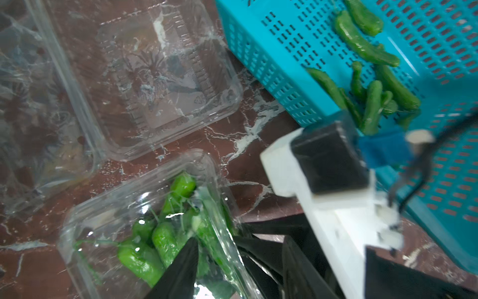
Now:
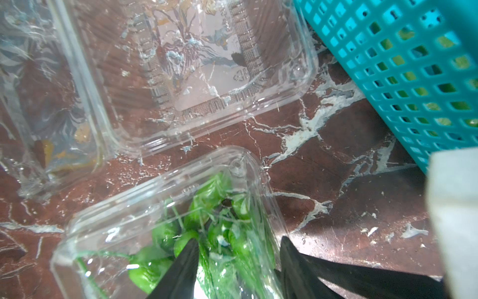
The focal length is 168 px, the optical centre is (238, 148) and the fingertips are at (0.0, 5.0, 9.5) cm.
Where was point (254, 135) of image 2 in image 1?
[213, 141]
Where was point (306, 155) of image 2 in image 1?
[252, 152]
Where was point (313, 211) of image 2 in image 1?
[262, 193]
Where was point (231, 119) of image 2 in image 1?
[192, 129]
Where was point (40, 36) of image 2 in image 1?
[26, 77]
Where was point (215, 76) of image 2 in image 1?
[180, 101]
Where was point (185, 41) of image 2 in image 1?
[155, 77]
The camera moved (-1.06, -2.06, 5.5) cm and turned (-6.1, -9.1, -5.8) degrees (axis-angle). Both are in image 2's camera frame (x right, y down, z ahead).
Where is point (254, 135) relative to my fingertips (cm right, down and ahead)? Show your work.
Match in image 1: (213, 141)
Lens distortion: small
Corrected for the turn = (213, 141) rotated by (6.1, 9.1, 5.8) degrees = (241, 122)
Disparity in x = 241 − 254 = -13 px
Pixels from centre = 241 − 238 = 3 px
Depth = (focal length × move right − pixels from centre × move ahead) / disparity = (168 × (-1.06) − 3 × 5.5) / (-13) = (-178.08 − 16.5) / (-13) = -194.58 / (-13) = 15.0 cm
Right of the camera = (x − centre x) × depth / focal length = (254 − 238) × 15.0 / 168 = 1.4 cm
Down from the camera = (y − centre y) × depth / focal length = (135 − 148) × 15.0 / 168 = -1.2 cm
Offset = (right, down, depth) − fingertips = (1.4, -1.2, 15.0) − (0.0, 5.0, 9.5) = (1.4, -6.2, 5.5) cm
Between the fingers? no
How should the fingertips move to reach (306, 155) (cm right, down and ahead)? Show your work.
Match in image 1: (252, 152)
Lens distortion: small
Corrected for the turn = (252, 152) rotated by (6.1, 9.1, 5.8) degrees = (280, 137)
Disparity in x = 280 − 306 = -26 px
Pixels from centre = 280 − 238 = 42 px
Depth = (focal length × move right − pixels from centre × move ahead) / disparity = (168 × (-1.06) − 42 × 5.5) / (-26) = (-178.08 − 231) / (-26) = -409.08 / (-26) = 15.7 cm
Right of the camera = (x − centre x) × depth / focal length = (306 − 238) × 15.7 / 168 = 6.4 cm
Down from the camera = (y − centre y) × depth / focal length = (155 − 148) × 15.7 / 168 = 0.7 cm
Offset = (right, down, depth) − fingertips = (6.4, 0.7, 15.7) − (0.0, 5.0, 9.5) = (6.4, -4.3, 6.2) cm
Between the fingers? no
